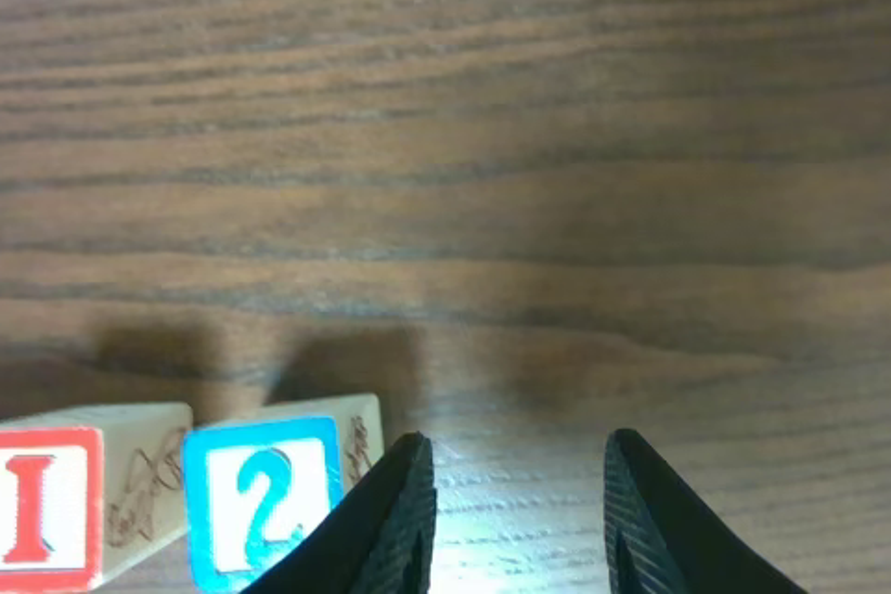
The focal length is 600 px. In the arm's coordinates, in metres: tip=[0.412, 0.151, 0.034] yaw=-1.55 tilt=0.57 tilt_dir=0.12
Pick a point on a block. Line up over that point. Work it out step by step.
Block: at (65, 474)
Where the gripper would land: (524, 435)
Gap right in the image: about -0.084 m
Gap up in the image: about -0.004 m
Image right, in the arm's axes = (cos(yaw), sin(yaw)) = (cos(-1.55), sin(-1.55)) = (0.021, -1.000)
Image up, in the arm's axes = (-sin(yaw), cos(yaw)) = (1.000, 0.021)
Move = gap right * image right + gap up * image up = -0.084 * (0.021, -1.000) + (-0.004) * (1.000, 0.021) = (-0.006, 0.084) m
Goal = tip + move = (0.412, 0.151) + (-0.006, 0.084) = (0.406, 0.235) m
Distance to move = sqrt((-0.006)^2 + 0.084^2) = 0.084 m
Already lined up (within 0.02 m)? 0.084 >= 0.02, so no
